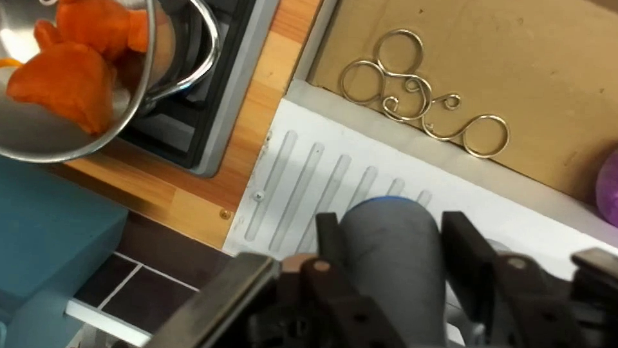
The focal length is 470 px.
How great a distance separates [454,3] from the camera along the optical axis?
0.35 metres

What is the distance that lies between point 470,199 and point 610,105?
15.5cm

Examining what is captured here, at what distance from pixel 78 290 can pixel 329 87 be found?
0.784 feet

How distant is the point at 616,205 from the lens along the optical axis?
34.3 centimetres

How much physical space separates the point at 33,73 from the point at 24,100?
0.043 feet

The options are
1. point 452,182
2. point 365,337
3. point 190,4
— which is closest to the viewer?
point 365,337

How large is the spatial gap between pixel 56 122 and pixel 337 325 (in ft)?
0.67

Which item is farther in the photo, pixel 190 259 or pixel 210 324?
pixel 190 259

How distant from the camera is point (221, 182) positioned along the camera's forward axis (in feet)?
1.05

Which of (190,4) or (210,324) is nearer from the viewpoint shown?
(210,324)

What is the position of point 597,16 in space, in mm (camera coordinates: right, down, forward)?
(203, -111, 337)

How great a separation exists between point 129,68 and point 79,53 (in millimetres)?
26

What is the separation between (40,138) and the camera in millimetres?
230

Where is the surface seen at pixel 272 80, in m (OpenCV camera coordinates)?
(-0.022, -0.058, 0.292)

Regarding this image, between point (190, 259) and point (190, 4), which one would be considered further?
point (190, 259)

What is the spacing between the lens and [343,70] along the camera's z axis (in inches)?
14.98

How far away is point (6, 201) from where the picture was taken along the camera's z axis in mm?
234

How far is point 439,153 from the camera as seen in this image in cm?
33.8

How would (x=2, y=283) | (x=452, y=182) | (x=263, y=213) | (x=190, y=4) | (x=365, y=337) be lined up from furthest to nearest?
(x=263, y=213) > (x=452, y=182) > (x=190, y=4) > (x=2, y=283) > (x=365, y=337)

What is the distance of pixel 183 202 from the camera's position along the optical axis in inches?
12.94

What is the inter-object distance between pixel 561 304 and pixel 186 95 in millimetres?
233

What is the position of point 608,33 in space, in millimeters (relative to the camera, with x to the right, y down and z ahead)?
(213, -100, 339)

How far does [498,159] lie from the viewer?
0.39 meters
